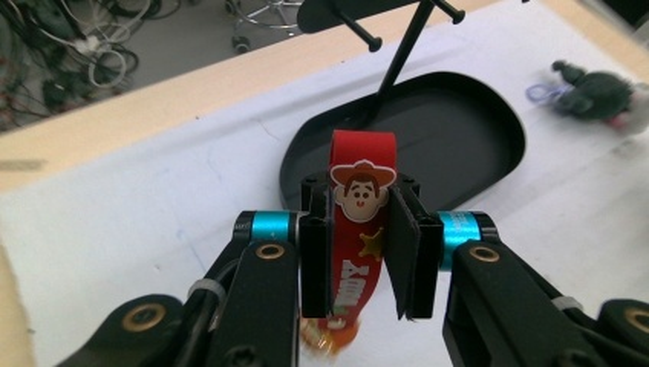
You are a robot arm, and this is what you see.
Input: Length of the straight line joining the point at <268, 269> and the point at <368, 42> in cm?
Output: 15
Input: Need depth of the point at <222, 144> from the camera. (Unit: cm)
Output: 35
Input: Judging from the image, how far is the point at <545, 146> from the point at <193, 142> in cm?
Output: 42
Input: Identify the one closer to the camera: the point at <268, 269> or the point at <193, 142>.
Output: point at <268, 269>
